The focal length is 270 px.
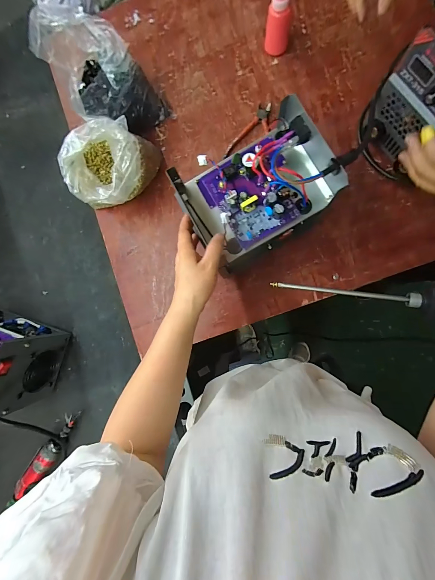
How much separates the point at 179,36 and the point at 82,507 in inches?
32.71

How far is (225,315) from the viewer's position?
1.815ft

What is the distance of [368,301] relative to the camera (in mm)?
1163

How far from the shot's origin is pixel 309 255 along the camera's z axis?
0.534m

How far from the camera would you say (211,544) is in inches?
6.58

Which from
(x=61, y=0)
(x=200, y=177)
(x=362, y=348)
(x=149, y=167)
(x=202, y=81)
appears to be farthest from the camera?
(x=362, y=348)

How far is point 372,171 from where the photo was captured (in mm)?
534

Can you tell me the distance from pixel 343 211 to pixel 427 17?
0.408 m

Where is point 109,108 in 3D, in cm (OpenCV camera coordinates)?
(-20.4, -34.4, 51.5)

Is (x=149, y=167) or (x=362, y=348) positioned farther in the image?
(x=362, y=348)

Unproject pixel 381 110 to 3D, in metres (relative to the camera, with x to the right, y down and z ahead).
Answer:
(0.285, -0.312, 0.472)

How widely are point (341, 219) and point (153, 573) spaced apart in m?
0.555

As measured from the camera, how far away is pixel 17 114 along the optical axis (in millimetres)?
710

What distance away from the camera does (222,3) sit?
600 mm

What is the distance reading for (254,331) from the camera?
4.101ft

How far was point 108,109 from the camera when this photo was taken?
0.514 metres

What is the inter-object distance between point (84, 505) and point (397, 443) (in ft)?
0.784

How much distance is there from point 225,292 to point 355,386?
39.34 inches

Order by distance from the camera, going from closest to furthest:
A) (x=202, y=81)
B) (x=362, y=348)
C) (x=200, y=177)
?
1. (x=200, y=177)
2. (x=202, y=81)
3. (x=362, y=348)

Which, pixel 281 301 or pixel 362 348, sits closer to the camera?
pixel 281 301

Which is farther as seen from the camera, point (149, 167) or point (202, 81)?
point (202, 81)

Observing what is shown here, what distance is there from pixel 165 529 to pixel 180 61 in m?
0.794

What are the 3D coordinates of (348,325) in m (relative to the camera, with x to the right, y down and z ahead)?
(0.586, 0.160, 1.217)
